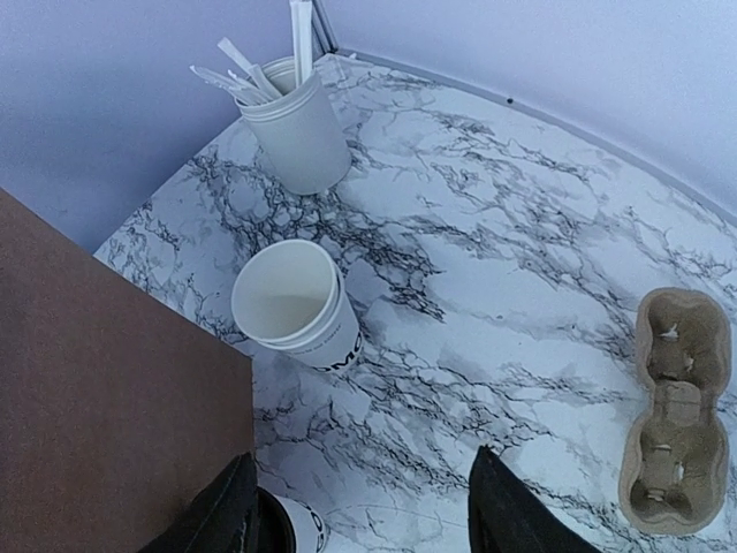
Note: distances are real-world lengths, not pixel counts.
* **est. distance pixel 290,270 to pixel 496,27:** 443 mm
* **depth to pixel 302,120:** 428 mm
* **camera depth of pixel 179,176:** 650 mm
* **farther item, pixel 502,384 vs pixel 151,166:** pixel 151,166
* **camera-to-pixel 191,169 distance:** 649 mm
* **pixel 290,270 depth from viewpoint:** 324 mm
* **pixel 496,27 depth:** 460 mm
